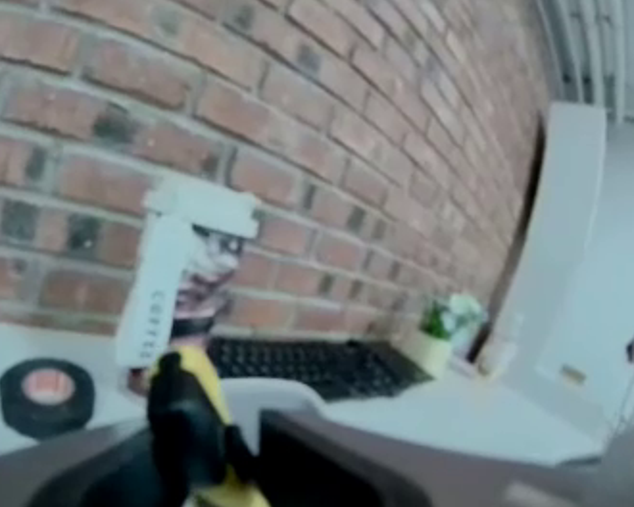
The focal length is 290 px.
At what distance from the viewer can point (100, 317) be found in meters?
0.25

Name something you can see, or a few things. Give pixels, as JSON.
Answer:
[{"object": "utility knife", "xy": [191, 423]}]

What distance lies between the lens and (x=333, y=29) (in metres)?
0.36

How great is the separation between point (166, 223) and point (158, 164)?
146 millimetres

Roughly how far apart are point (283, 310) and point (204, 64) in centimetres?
34.0

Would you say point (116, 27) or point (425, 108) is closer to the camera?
point (116, 27)

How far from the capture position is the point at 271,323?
42.3cm

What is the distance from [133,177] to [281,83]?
21.1 centimetres

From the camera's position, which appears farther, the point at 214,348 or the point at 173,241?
the point at 214,348

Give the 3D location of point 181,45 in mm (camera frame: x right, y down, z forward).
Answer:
(-121, -218, 239)

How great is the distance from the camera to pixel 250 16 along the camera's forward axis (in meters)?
0.28

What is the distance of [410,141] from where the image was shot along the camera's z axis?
53.8cm

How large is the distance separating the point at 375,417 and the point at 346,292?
0.23 m

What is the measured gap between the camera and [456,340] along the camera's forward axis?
51.6 centimetres

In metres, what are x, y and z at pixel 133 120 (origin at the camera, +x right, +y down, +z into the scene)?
(-0.167, -0.135, 0.227)

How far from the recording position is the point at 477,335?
1301 mm

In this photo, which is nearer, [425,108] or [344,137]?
[344,137]

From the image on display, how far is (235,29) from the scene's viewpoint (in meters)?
0.27
